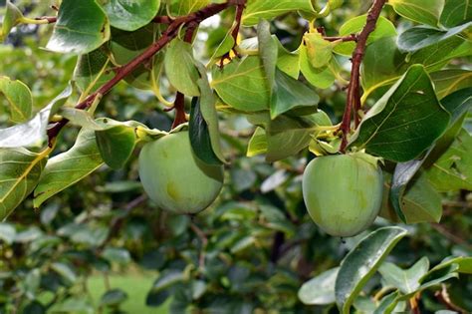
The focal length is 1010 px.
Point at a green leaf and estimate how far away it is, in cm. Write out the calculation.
Location: (403, 120)
Edge pixels: (371, 153), (433, 88)
Span in the image = sqrt((433 - 371)**2 + (153 - 88)**2) = 90 px
Physical span ~ 6.7 cm
Depth = focal length * physical span / span in the image = 1010 * 6.7 / 90 = 75.2 cm
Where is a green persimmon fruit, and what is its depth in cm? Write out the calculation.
Location: (178, 175)
Edge pixels: (143, 147), (211, 202)
Span in the image = sqrt((211 - 143)**2 + (202 - 147)**2) = 87 px
Physical span ~ 7.0 cm
Depth = focal length * physical span / span in the image = 1010 * 7.0 / 87 = 81.3 cm
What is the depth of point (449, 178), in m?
0.870
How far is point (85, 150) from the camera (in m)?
0.824
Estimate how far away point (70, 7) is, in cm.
73.1
